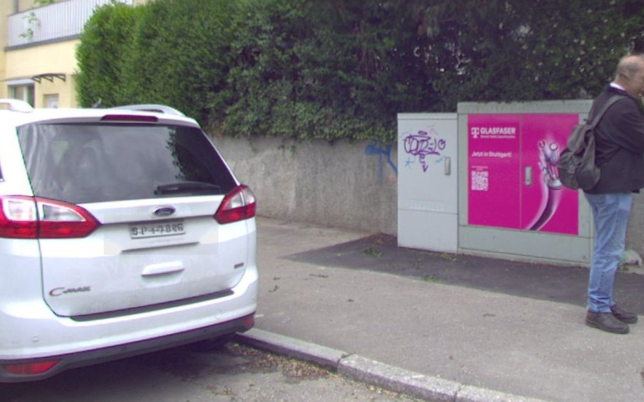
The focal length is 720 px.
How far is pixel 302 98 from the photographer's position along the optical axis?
9.61 m

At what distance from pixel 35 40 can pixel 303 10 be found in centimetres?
1175

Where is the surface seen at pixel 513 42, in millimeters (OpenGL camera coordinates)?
(1770, 1415, -6443)

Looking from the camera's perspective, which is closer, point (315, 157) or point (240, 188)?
point (240, 188)

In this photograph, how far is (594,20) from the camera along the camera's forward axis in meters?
6.20

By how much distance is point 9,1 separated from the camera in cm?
1991

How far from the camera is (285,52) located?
9.50m

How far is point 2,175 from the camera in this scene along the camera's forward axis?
152 inches

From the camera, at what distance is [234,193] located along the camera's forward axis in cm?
461

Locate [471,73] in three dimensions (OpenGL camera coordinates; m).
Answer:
(1.63, 1.35, -7.69)

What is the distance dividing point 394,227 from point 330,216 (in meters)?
1.07

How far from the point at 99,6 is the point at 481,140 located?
1141 cm

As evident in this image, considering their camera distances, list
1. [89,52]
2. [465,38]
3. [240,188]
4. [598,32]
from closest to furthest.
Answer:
1. [240,188]
2. [598,32]
3. [465,38]
4. [89,52]

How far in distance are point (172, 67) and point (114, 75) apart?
2.28m

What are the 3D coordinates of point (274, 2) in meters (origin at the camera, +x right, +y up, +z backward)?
(-0.64, 2.61, -9.62)

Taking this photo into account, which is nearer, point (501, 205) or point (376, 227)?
point (501, 205)

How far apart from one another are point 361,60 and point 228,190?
4.27 metres

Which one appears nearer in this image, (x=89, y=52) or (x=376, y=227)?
(x=376, y=227)

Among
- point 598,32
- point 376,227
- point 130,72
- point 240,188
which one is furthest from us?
point 130,72

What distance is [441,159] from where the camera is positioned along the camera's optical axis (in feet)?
24.2

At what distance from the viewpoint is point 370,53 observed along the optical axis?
8085 mm

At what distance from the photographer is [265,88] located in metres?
10.3

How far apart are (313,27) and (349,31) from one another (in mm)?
1059
